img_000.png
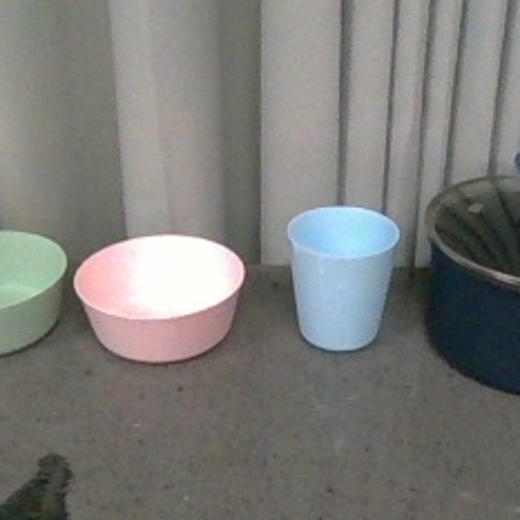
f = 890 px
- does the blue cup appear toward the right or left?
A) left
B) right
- B
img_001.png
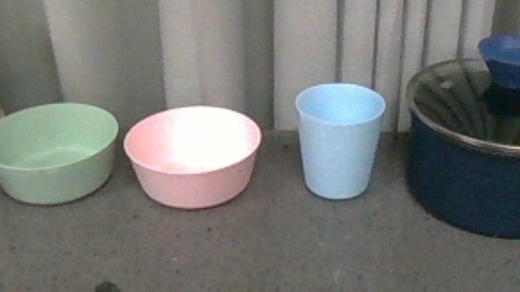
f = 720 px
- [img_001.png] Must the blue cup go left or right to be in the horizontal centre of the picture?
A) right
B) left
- B
